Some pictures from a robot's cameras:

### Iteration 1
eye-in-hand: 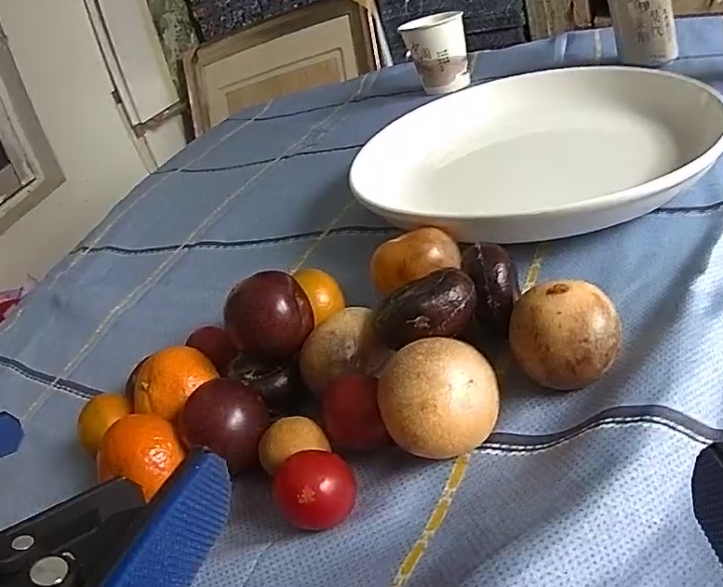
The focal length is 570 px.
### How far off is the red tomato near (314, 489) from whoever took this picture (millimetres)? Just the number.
188

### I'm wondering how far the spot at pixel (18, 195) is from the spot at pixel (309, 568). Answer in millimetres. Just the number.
1538

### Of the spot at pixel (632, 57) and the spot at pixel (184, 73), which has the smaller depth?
spot at pixel (632, 57)

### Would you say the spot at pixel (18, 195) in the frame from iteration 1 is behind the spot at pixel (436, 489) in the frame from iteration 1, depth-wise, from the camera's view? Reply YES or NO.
YES


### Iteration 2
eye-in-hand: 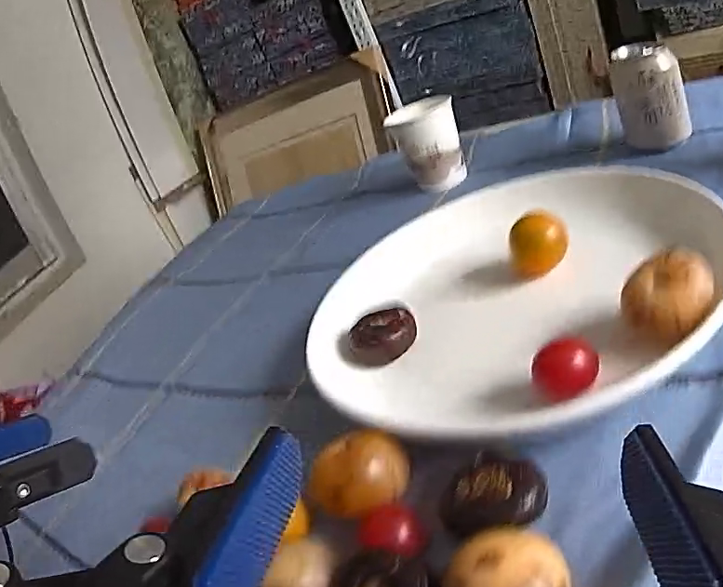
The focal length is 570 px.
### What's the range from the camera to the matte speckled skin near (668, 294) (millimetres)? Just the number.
237

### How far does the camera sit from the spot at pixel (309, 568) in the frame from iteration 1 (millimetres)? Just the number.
184


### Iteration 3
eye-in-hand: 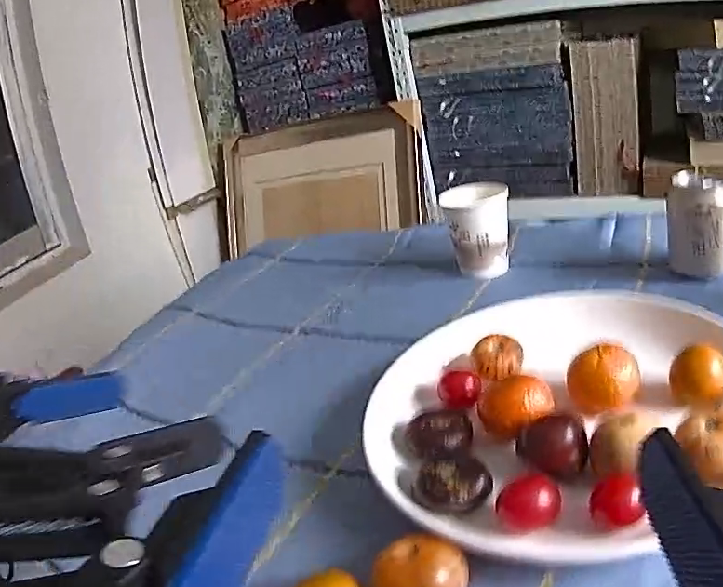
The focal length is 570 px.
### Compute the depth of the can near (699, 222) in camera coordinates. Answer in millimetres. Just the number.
444

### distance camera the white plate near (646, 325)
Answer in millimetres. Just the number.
388


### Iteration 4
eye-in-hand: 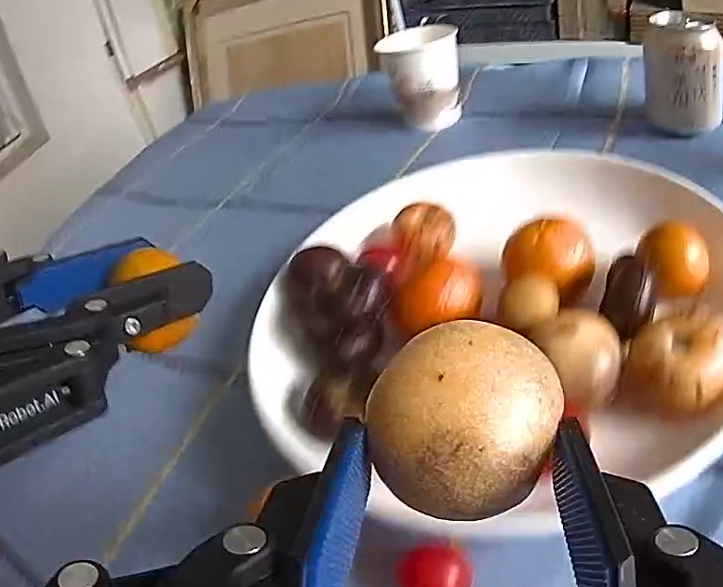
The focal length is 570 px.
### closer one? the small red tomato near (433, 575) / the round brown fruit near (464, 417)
round brown fruit

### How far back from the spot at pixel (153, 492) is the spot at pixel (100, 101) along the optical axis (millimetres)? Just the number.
1131

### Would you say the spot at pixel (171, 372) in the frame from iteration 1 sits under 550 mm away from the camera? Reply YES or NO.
YES

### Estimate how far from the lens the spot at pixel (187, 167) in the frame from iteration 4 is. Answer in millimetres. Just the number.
600

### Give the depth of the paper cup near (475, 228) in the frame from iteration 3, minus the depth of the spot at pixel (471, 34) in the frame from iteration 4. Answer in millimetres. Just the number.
-733

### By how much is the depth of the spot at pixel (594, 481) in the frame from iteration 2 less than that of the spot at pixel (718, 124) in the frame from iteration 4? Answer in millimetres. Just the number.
163

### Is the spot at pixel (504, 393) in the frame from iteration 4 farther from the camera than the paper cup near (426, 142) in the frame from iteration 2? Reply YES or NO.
NO

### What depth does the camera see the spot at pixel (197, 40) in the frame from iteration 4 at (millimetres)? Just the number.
1510

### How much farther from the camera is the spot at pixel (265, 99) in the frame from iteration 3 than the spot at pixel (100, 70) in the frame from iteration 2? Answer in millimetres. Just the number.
273

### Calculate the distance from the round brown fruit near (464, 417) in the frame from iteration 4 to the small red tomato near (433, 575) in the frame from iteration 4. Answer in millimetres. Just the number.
107

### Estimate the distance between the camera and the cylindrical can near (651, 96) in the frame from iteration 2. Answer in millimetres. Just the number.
424

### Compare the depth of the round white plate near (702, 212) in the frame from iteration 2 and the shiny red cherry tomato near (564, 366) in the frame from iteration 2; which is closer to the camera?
shiny red cherry tomato

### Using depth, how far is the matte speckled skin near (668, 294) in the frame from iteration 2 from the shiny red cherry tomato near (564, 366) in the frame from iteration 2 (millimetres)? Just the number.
62

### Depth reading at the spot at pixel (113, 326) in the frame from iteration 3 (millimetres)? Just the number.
1504

